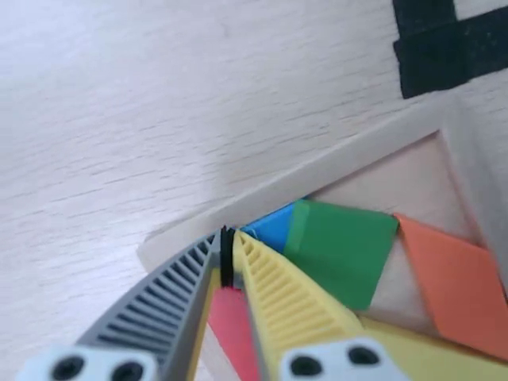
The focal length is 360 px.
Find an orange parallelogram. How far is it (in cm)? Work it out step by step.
Position in the image: (452, 285)
Edges: (422, 296), (497, 271)
Size in the image = sqrt((497 - 422)**2 + (296 - 271)**2) = 79 px
Physical size ~ 2.7 cm
Depth = focal length * physical size / size in the image = 360 * 2.7 / 79 = 12.3 cm
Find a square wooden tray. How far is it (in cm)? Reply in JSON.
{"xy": [317, 171], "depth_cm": 12.6}
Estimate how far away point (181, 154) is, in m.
0.126
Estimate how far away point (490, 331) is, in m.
0.133
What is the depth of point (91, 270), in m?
0.136
